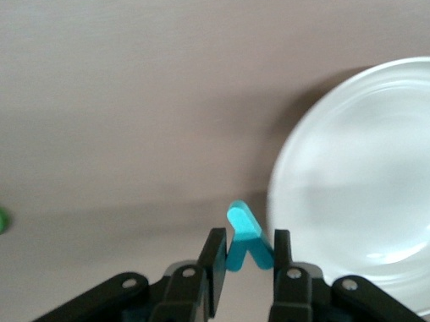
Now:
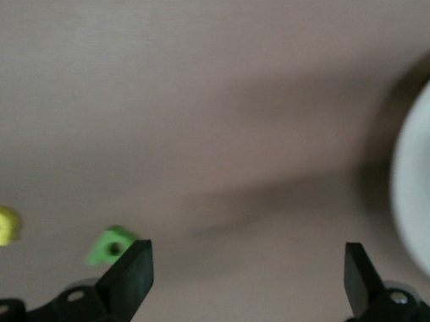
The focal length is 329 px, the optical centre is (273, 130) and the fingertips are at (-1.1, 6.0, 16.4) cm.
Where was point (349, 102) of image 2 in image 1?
[243, 116]
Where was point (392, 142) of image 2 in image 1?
[273, 161]
